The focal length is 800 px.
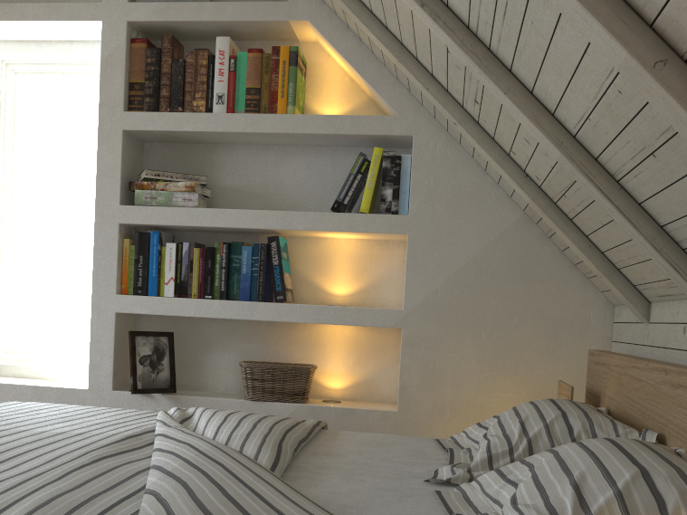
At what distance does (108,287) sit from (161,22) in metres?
0.96

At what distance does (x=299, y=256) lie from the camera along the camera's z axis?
300 centimetres

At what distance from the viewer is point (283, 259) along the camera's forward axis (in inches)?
113

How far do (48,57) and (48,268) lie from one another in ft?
2.73

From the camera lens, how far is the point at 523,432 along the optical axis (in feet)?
5.48

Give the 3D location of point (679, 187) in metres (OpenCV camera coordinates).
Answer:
(0.56, -0.11, 1.36)

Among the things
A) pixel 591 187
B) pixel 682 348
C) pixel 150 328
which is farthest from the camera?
pixel 150 328

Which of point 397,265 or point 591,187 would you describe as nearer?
point 591,187

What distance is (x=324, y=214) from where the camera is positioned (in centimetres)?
279

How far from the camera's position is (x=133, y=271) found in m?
2.91

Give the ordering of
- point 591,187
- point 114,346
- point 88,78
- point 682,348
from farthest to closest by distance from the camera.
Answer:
point 88,78 > point 114,346 > point 682,348 > point 591,187

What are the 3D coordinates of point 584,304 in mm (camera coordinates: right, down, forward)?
(796, 158, 2654)

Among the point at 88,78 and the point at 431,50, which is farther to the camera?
the point at 88,78

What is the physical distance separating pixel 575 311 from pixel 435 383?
517mm

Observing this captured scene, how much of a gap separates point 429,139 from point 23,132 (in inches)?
67.8

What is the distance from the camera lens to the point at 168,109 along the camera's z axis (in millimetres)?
2927

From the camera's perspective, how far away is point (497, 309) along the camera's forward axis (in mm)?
2689

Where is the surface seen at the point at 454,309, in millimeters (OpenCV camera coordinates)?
(377, 179, 2706)

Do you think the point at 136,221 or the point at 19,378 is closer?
the point at 136,221

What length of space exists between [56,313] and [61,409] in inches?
43.9

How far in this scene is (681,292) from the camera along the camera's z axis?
1835 millimetres

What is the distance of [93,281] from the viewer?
2.88 meters

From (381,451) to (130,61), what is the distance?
1794mm
